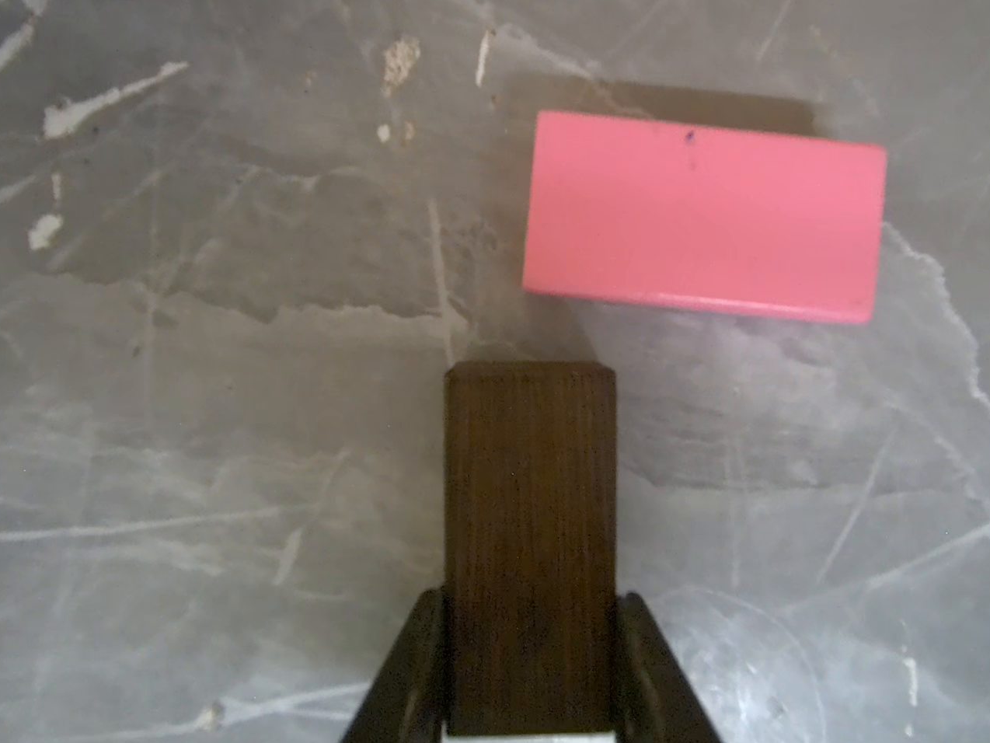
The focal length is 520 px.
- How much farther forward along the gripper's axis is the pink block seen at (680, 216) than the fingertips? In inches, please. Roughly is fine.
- 1 inch.
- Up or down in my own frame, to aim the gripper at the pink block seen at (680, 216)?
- For pointing at the pink block seen at (680, 216), the required vertical shift in the end effector's frame is up.
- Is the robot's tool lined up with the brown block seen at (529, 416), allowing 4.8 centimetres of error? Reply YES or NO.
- YES.
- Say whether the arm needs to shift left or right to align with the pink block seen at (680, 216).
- Right.
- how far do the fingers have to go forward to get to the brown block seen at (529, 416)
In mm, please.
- 9 millimetres.
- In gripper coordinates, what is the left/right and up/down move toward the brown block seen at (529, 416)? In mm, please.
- The gripper should go 1 millimetre right and 36 millimetres up.
